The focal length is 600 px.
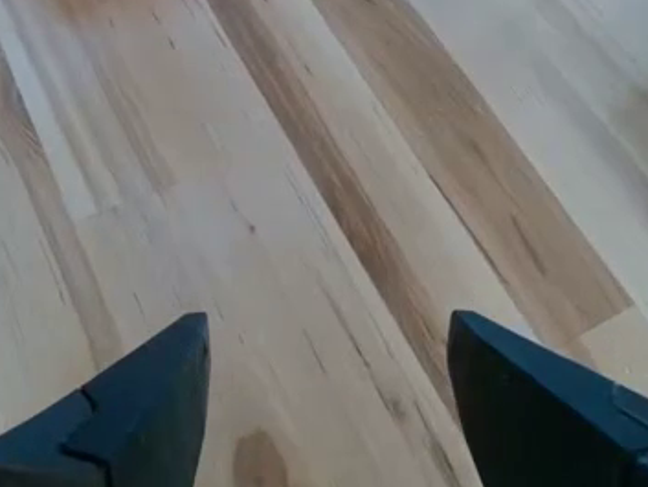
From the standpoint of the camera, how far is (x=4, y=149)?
0.708ft

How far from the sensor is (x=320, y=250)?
222 mm

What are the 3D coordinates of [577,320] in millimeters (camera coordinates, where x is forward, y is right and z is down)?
(229, 93, 29)

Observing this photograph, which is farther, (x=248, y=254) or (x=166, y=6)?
(x=166, y=6)

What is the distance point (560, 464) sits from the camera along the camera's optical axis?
7.3cm

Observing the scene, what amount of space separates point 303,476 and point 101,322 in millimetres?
83

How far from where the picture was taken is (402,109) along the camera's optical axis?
25.5 cm

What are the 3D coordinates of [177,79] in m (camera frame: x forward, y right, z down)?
(0.242, -0.061, -0.068)

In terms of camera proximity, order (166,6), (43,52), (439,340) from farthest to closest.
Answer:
(166,6)
(43,52)
(439,340)

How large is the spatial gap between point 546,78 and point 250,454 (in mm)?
207

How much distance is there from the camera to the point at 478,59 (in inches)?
10.78

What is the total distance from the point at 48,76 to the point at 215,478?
168 mm

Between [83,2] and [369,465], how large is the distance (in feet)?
0.722

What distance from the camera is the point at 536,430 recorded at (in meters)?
0.077

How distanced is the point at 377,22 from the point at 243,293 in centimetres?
14.4

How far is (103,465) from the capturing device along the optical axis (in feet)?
0.193

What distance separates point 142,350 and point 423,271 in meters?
0.152

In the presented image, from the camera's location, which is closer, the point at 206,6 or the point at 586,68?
the point at 206,6

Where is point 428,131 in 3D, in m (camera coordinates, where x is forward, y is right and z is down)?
(0.252, 0.043, -0.047)

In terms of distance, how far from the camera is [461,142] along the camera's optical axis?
253mm

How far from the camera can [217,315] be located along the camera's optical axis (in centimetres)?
20.5

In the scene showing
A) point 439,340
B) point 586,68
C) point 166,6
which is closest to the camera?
point 439,340

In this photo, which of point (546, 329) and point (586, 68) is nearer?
point (546, 329)
